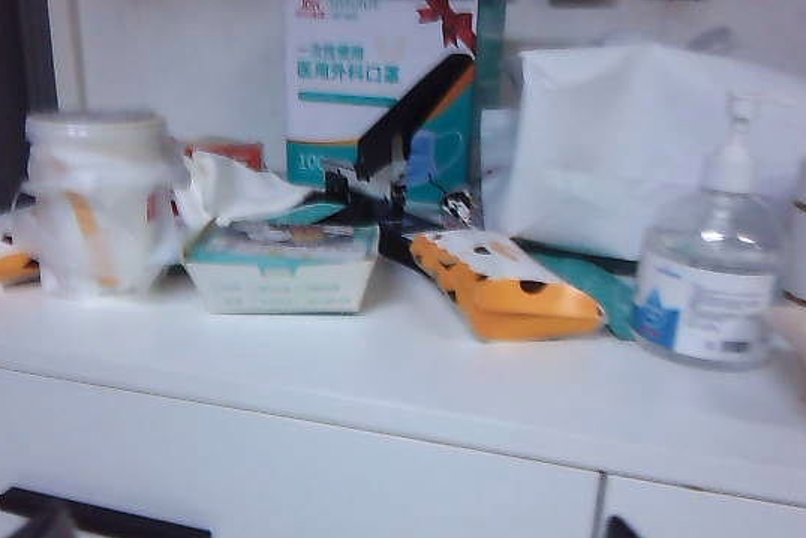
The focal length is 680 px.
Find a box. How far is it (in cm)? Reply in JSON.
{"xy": [394, 54], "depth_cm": 78.0}
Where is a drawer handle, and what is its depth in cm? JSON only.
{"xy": [117, 525], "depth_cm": 42.1}
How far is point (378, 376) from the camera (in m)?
0.392
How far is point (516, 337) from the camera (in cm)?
44.3
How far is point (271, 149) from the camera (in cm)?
88.9
